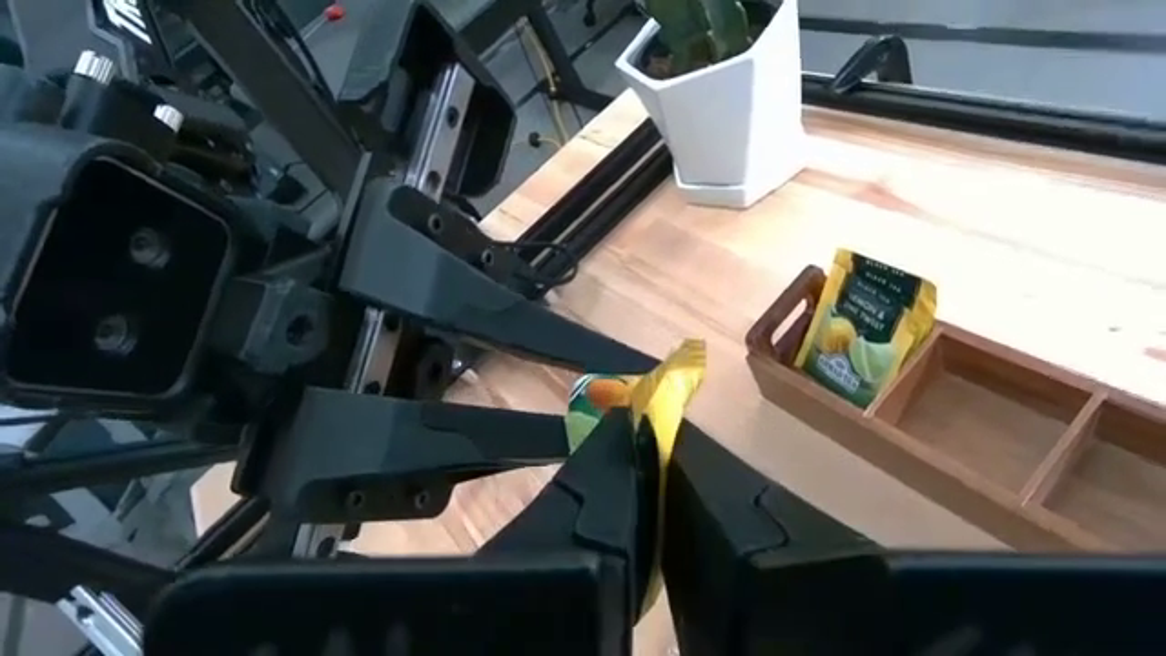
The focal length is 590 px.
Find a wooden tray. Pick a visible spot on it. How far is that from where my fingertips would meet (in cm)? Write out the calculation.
Where the fingertips would meet: at (650, 430), depth: about 10.9 cm
Wooden tray: at (1030, 447), depth: about 31.2 cm
Ahead = object depth - fingertip depth = 31.2 - 10.9 = 20.3 cm
Right of the fingertips: about 22.3 cm
Down from the fingertips: about 4.4 cm
Straight-line distance = sqrt(ahead^2 + right^2 + down^2) = sqrt(20.3^2 + 22.3^2 + 4.4^2) = 30.5 cm
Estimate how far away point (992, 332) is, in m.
0.367
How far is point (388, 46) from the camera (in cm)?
14.8
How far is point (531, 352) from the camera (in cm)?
13.5
